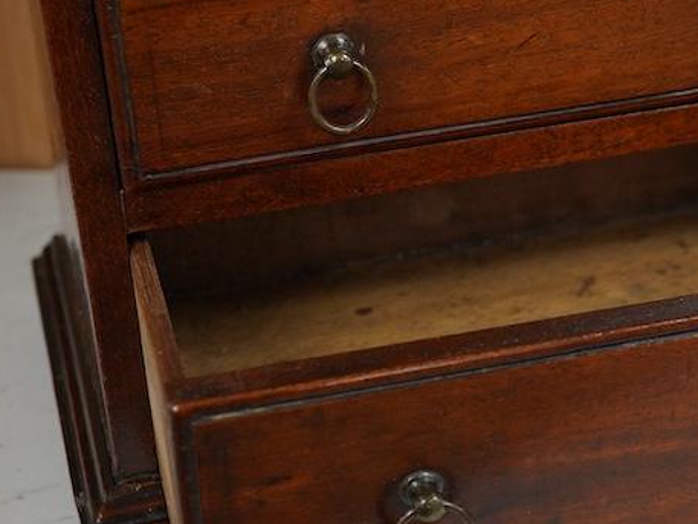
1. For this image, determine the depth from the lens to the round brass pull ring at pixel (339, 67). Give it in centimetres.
65.1 centimetres.
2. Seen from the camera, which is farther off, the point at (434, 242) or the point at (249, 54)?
The point at (434, 242).
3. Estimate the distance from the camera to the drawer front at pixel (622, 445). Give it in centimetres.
64.3 centimetres.
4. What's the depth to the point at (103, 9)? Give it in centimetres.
63.2 centimetres.
